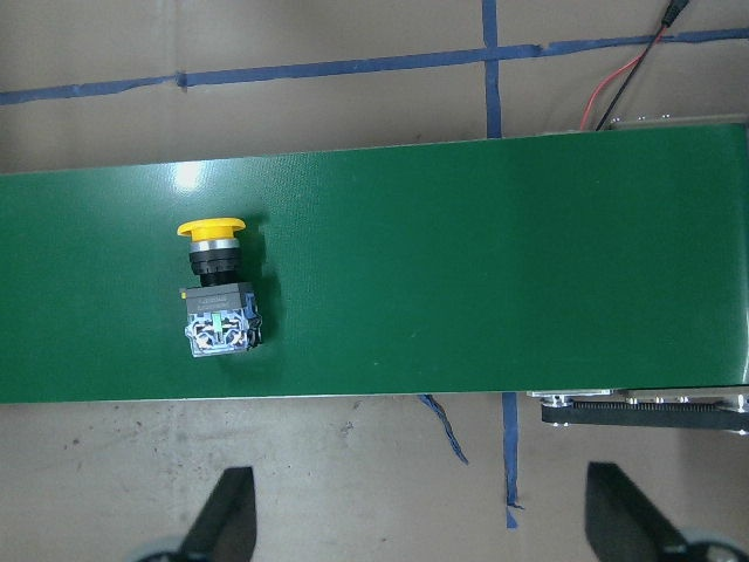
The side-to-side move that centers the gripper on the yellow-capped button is 0.113 m left.
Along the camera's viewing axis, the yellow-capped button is 0.321 m out.
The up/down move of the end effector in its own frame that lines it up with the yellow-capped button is 0.070 m up.
